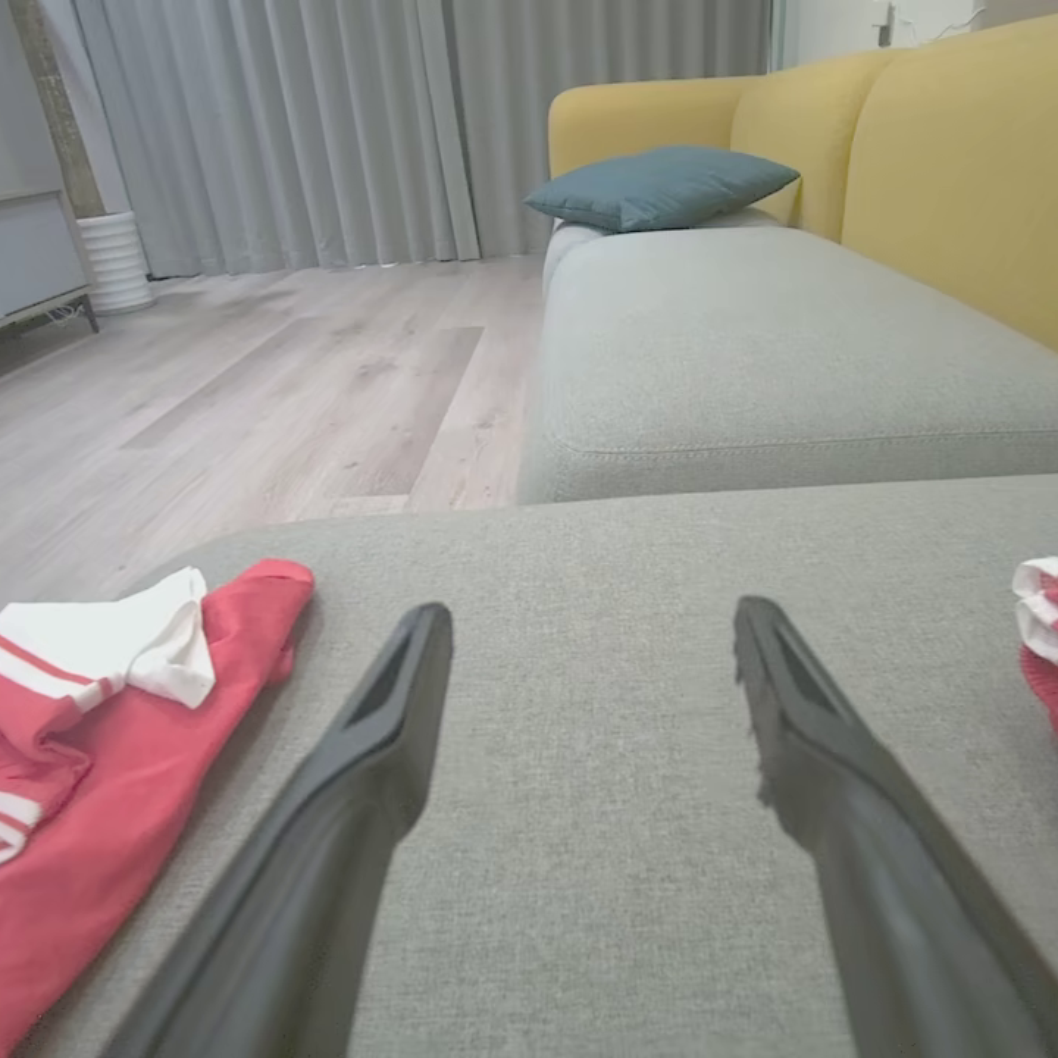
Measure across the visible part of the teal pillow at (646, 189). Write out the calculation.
Real size ≈ 65.1 cm
Opposite edges: (527, 197), (797, 179)
Size in pixels = √((797 - 527)² + (197 - 179)²) = 271 px
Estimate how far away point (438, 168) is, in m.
3.372
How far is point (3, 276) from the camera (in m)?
2.188
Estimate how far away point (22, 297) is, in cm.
226.8
